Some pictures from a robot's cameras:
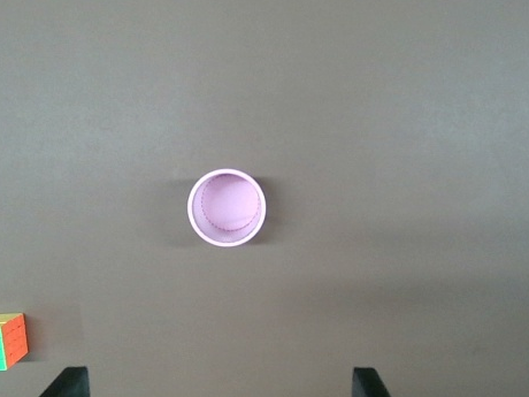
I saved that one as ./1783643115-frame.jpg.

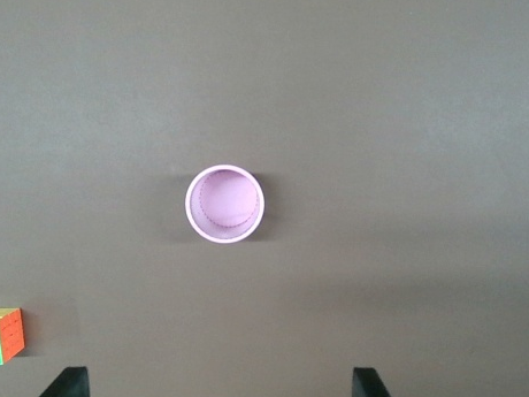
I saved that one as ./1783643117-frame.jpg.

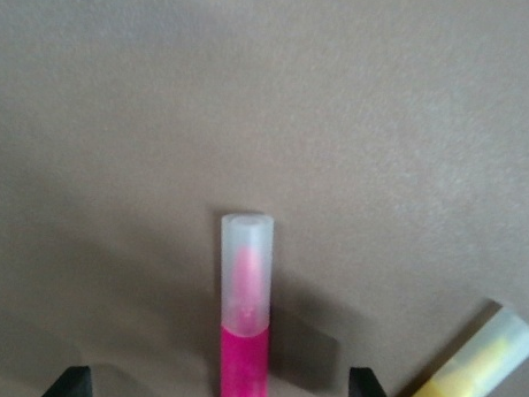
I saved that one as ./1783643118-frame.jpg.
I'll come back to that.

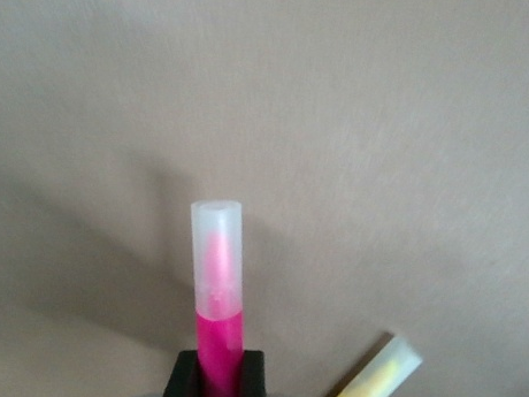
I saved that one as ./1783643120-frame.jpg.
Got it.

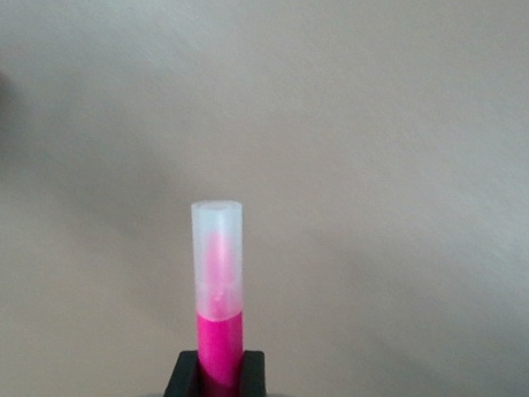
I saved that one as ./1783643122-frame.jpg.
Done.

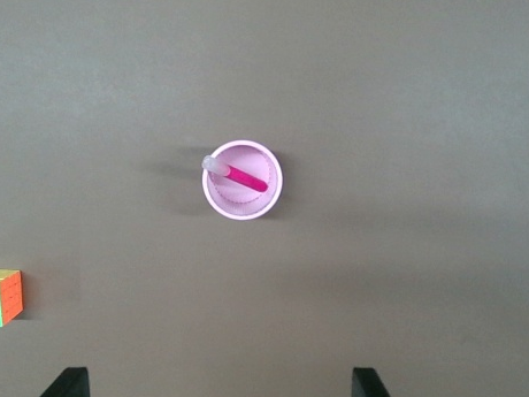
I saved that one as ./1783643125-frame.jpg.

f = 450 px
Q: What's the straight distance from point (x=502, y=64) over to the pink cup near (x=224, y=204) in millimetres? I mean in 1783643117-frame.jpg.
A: Approximately 411 mm.
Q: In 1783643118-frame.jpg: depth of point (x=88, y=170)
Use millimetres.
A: Approximately 133 mm.
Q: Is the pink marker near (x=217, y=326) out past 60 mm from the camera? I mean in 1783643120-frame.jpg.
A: Yes.
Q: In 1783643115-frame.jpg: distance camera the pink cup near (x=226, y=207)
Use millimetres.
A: Approximately 604 mm.
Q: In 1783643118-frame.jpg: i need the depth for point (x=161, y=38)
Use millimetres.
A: Approximately 126 mm.
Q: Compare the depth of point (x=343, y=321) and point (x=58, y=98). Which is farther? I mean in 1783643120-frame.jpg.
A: Point (x=343, y=321).
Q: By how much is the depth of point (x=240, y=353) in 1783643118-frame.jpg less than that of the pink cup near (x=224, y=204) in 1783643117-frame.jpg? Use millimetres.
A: 464 mm.
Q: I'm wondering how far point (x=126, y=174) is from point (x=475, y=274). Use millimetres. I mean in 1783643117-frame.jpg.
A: Approximately 500 mm.
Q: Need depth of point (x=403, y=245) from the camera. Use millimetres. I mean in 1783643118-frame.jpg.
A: Approximately 142 mm.
